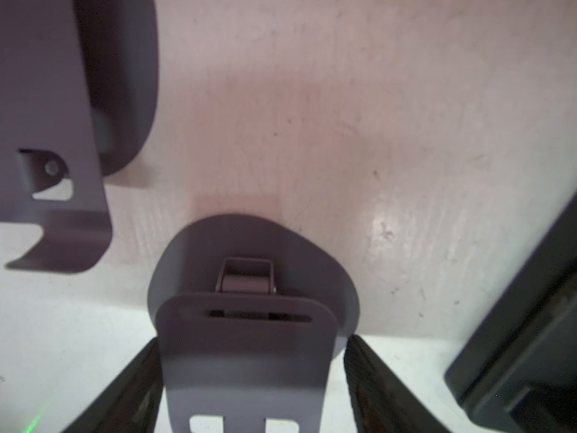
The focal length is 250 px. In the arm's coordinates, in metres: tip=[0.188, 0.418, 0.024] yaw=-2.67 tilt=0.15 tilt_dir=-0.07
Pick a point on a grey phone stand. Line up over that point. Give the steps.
Grey phone stand: at (245, 372)
Going straight down, the gripper lands at: (259, 350)
Error right in the picture ≈ -0.004 m
Error up in the picture ≈ 0.000 m
Picture right, in the arm's axes = (cos(yaw), sin(yaw)) = (cos(-2.67), sin(-2.67)) = (-0.891, -0.454)
Picture up, in the arm's axes = (-sin(yaw), cos(yaw)) = (0.454, -0.891)
Move = error right * picture right + error up * picture up = -0.004 * (-0.891, -0.454) + 0.000 * (0.454, -0.891) = (0.004, 0.002) m
Goal = tip + move = (0.188, 0.418) + (0.004, 0.002) = (0.192, 0.420) m
Distance to move = sqrt(0.004^2 + 0.002^2) = 0.004 m
Lined up to begin with (within 0.02 m)? 0.004 < 0.02, so yes
